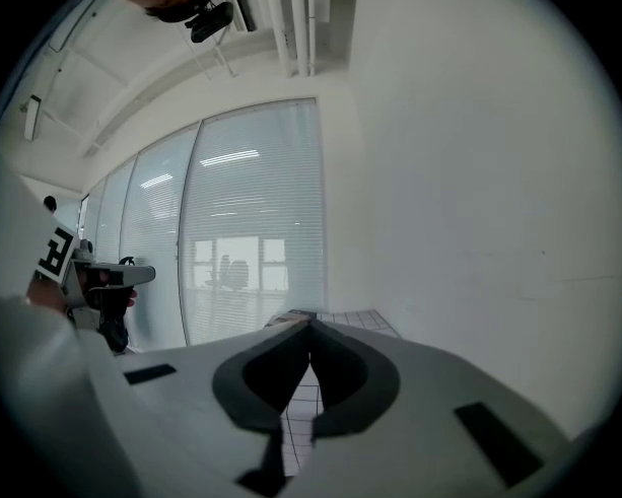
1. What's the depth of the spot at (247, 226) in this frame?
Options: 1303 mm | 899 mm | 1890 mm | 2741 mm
899 mm
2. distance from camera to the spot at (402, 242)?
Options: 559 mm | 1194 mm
559 mm
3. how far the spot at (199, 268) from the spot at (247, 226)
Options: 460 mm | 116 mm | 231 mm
460 mm
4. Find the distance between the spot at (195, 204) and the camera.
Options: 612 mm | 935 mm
935 mm
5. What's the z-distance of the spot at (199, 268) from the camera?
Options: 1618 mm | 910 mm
910 mm
